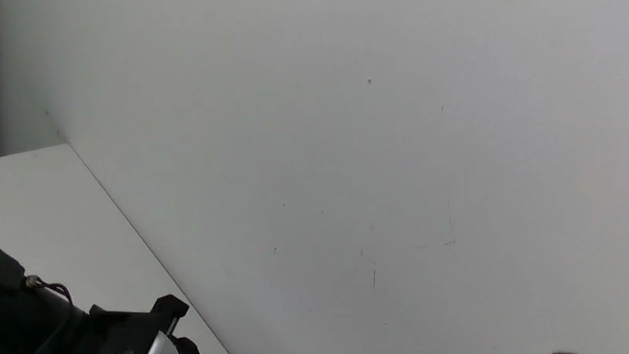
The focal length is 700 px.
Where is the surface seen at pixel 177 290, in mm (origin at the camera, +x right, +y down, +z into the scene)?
(-150, 124, 765)

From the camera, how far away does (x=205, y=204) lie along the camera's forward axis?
2.236 ft

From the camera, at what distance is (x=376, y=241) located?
0.503 metres

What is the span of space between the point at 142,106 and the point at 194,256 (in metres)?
0.162

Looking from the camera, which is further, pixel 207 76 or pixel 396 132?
pixel 207 76

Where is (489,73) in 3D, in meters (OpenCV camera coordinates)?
(0.098, -0.058, 0.398)

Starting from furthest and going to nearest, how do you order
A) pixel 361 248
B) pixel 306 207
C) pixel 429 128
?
1. pixel 306 207
2. pixel 361 248
3. pixel 429 128

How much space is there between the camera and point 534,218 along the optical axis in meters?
0.396

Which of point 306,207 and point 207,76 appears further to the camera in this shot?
point 207,76

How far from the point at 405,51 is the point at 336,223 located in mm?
151

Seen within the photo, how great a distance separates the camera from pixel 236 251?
2.157 feet

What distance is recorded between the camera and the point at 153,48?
683 millimetres

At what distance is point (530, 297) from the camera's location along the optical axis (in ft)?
1.346

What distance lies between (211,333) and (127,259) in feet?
0.441

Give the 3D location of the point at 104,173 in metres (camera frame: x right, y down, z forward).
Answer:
(-0.252, -0.003, 0.854)

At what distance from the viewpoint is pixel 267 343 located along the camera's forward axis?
65.5 centimetres

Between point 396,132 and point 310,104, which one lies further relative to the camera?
point 310,104

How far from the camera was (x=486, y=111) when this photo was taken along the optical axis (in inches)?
15.91

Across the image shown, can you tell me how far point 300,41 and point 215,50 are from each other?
0.113 m

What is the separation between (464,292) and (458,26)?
0.167m

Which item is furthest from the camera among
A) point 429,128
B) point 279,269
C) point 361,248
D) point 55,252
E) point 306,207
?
point 55,252

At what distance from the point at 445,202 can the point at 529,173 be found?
66 millimetres

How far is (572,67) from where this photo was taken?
1.177 feet
